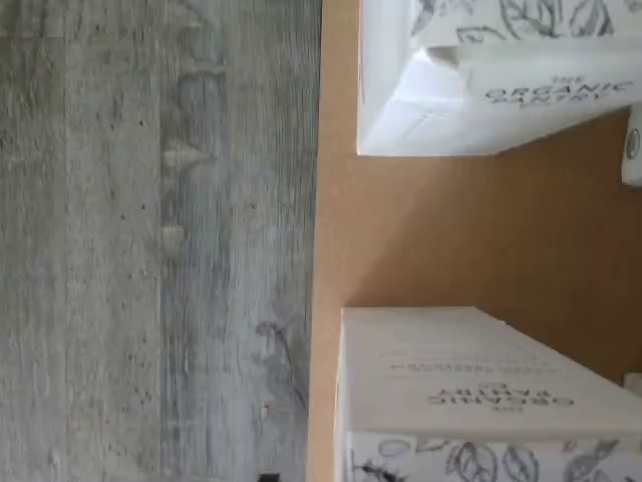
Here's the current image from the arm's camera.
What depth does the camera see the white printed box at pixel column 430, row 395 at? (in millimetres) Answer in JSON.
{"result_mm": 132}
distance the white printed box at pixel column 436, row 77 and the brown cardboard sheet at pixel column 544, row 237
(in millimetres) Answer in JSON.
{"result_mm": 191}
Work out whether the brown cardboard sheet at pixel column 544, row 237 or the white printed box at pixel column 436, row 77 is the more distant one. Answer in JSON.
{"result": "brown cardboard sheet"}
